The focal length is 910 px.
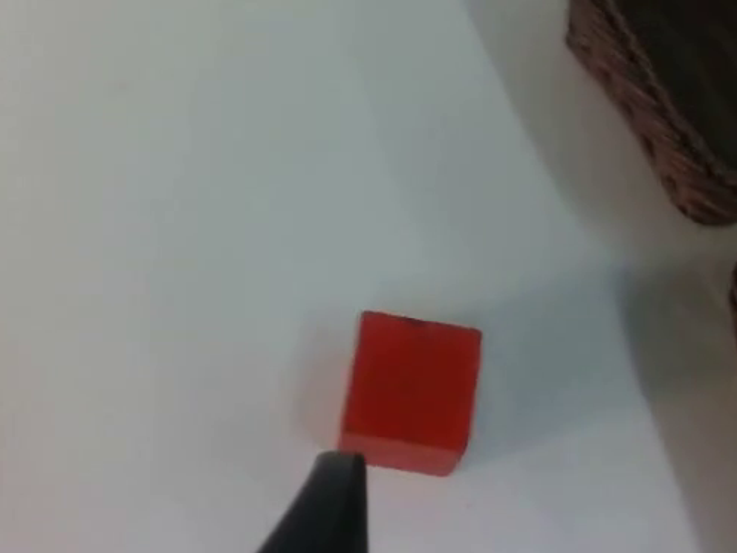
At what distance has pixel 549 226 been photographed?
43.3cm

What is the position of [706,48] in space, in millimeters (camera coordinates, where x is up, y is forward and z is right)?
(116, 462, 172)

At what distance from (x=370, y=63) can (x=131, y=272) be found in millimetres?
162

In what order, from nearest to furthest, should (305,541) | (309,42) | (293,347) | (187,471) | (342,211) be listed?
(305,541), (187,471), (293,347), (342,211), (309,42)

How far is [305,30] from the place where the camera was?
0.473 m

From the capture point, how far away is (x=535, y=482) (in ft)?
1.251

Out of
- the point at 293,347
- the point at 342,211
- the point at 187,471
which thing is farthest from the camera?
the point at 342,211

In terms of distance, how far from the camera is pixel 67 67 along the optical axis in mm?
456

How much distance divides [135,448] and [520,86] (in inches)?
10.11

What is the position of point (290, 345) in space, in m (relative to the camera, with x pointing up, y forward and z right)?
(-0.030, 0.401, -0.034)

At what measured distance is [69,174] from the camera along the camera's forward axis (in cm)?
43.1

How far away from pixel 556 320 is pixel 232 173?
16.7 cm

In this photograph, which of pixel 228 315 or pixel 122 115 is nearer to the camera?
pixel 228 315

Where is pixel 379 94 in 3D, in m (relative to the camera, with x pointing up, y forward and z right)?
(0.092, 0.459, 0.006)

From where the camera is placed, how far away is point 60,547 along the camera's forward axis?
1.184 feet

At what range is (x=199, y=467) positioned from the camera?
37.7 cm

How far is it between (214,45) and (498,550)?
0.280 m

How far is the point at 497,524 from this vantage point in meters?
0.374

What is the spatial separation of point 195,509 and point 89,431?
5.5cm

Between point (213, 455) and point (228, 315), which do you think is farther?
point (228, 315)

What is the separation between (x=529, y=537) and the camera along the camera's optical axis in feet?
1.220

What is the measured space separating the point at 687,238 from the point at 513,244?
0.085 meters

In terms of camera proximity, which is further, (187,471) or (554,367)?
(554,367)
